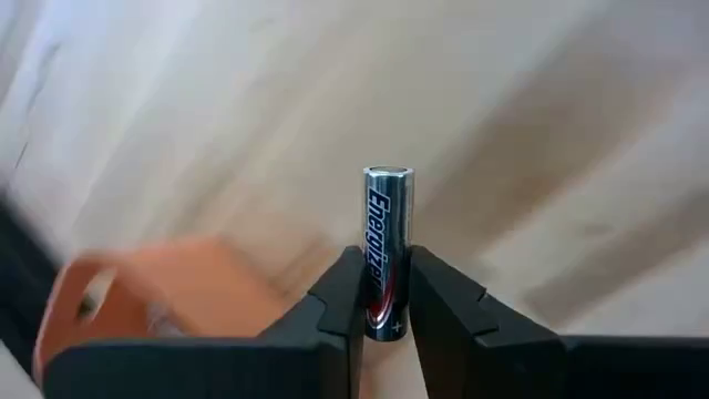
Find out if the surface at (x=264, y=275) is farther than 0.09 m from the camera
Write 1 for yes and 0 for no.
1
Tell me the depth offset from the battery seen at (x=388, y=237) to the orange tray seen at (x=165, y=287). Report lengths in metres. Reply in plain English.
The distance from the camera to the orange tray seen at (x=165, y=287) exceeds that to the battery seen at (x=388, y=237) by 0.06 m.
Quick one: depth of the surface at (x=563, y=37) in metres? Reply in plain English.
Along the camera's viewing axis, the surface at (x=563, y=37) is 0.13 m out.
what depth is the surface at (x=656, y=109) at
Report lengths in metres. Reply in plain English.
The depth of the surface at (x=656, y=109) is 0.13 m.
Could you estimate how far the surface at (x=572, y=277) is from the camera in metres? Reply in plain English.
The camera is separated from the surface at (x=572, y=277) by 0.15 m.
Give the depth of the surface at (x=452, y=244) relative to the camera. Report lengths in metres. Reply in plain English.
The distance from the camera to the surface at (x=452, y=244) is 0.16 m.
